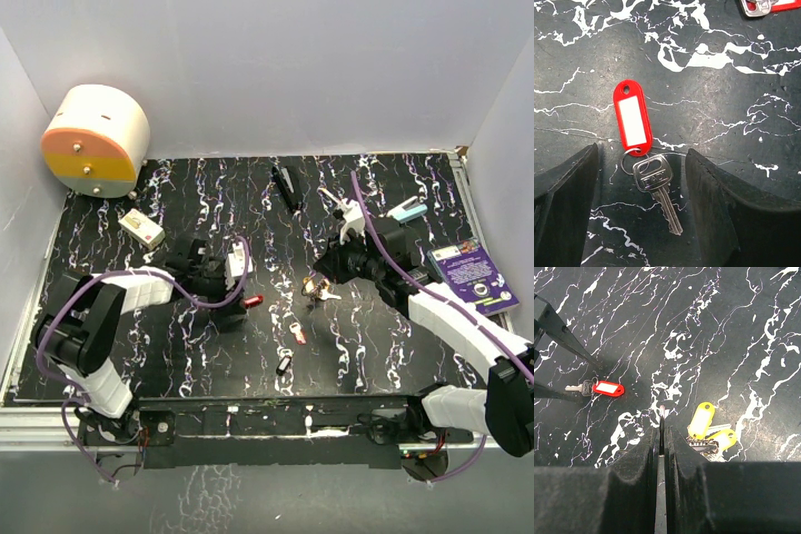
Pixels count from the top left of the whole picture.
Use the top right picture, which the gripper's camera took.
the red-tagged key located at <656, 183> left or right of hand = right
